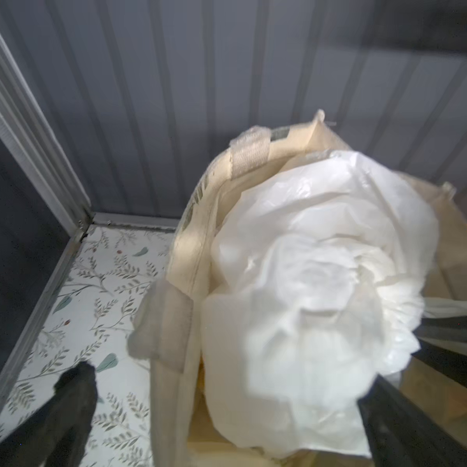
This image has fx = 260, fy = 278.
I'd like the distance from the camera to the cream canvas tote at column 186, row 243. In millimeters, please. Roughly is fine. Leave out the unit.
164
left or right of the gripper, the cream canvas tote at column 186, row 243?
left
